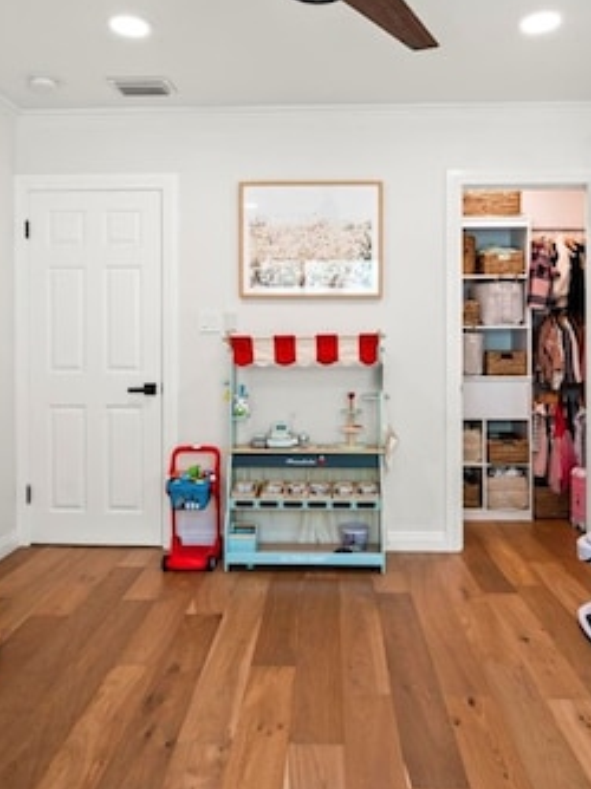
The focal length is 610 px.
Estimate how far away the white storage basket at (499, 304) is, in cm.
394.3
